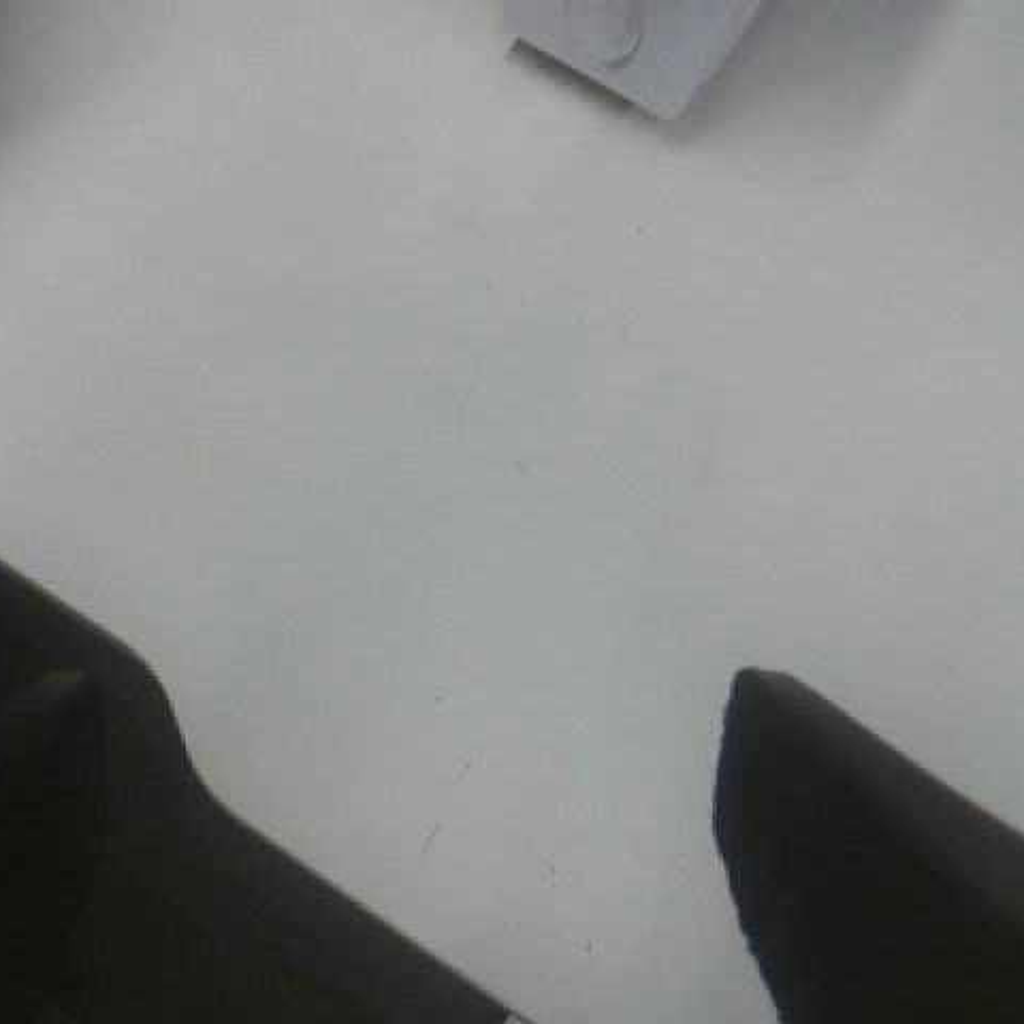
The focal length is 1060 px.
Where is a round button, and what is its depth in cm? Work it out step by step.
Position in the image: (615, 41)
Edges: (568, 33), (641, 33)
Size in the image = 641 - 568 = 73 px
Actual size ≈ 3.3 cm
Distance from the camera = focal length × actual size / size in the image = 1060 × 3.3 / 73 = 47.9 cm
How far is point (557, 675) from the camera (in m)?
0.39
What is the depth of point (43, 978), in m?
0.10
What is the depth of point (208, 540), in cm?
39.3
